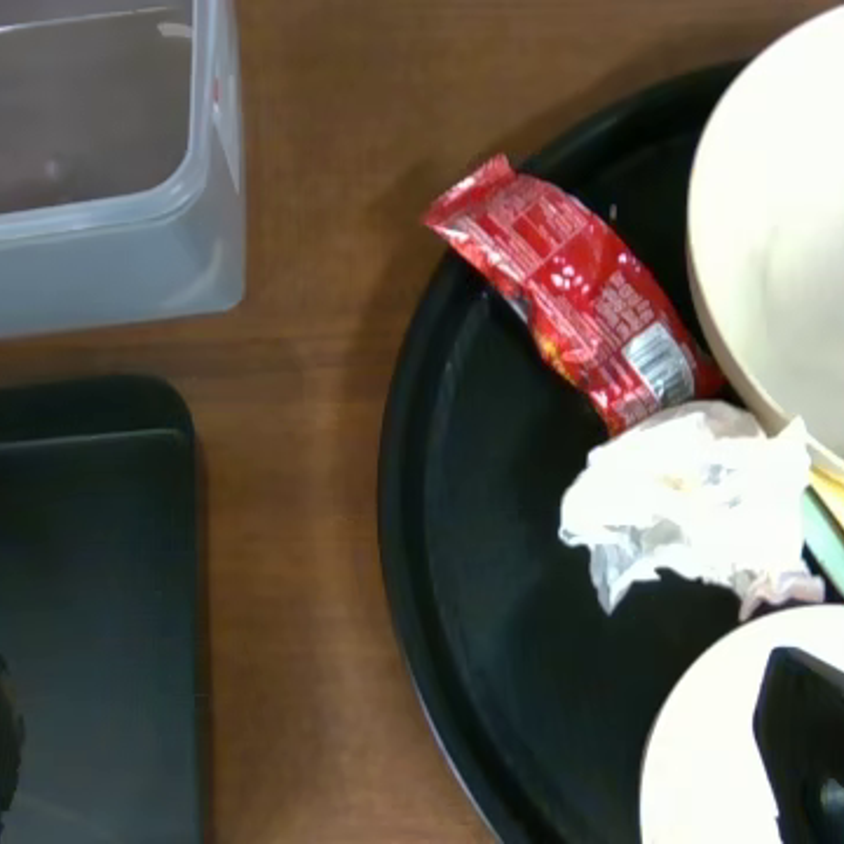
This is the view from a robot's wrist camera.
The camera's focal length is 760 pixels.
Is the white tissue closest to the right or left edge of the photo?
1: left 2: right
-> 2
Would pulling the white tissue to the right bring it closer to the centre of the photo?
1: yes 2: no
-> 2
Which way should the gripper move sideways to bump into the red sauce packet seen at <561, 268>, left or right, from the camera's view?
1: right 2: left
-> 1
